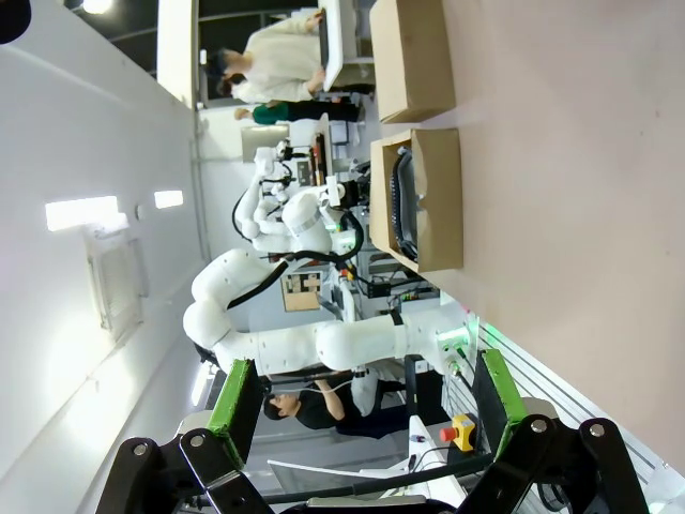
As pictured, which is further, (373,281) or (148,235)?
(148,235)

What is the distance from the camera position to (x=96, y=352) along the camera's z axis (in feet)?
7.314

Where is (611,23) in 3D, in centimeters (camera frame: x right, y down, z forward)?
(24.5, -22.0, 24.4)

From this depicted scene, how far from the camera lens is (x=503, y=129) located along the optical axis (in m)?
0.480

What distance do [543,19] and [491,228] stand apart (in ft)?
1.014

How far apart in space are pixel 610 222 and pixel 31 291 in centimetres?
233.7

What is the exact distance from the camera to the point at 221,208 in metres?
5.584

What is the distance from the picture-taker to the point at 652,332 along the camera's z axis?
264 millimetres

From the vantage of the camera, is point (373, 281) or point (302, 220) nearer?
point (302, 220)

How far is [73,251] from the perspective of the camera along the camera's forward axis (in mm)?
2105

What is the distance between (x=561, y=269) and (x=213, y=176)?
5666 mm

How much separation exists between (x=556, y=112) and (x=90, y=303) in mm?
2739

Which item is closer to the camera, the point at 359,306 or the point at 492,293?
the point at 492,293

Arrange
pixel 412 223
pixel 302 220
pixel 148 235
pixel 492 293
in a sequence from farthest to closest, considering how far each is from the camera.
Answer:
pixel 148 235 > pixel 302 220 > pixel 412 223 > pixel 492 293

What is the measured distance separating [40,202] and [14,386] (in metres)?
1.045

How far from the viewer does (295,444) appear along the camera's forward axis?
14.235ft

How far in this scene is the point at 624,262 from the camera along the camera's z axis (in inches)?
11.72

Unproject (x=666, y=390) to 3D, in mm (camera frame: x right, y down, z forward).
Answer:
(281, 109, 242)

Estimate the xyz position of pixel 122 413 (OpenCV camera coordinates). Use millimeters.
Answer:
(-1612, 1092, 2396)

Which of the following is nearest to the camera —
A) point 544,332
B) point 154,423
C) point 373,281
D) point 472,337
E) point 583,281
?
point 583,281

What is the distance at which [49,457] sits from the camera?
1.453 m

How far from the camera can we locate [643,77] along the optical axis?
0.756ft

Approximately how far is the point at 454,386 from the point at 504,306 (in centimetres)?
59.7
